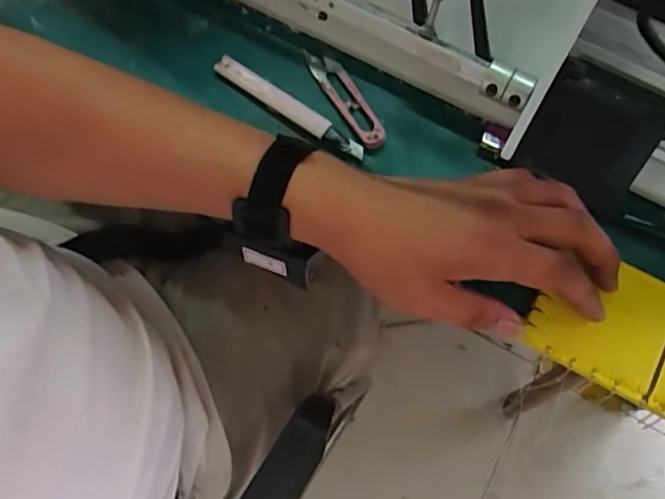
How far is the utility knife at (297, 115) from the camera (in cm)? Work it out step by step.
Opposite edges: (214, 63), (363, 158)
Physical span parallel to the image plane ~ 13.1 cm
Apparent span = sqrt((363 - 214)**2 + (158 - 63)**2) = 177 px
Focal length ~ 560 px
Depth = focal length * physical span / apparent span = 560 * 13.1 / 177 = 41.4 cm
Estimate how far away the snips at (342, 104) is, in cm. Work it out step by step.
Opposite edges: (304, 51), (374, 151)
Physical span parallel to the image plane ~ 9.1 cm
Apparent span = sqrt((374 - 304)**2 + (151 - 51)**2) = 122 px
Depth = focal length * physical span / apparent span = 560 * 9.1 / 122 = 41.8 cm
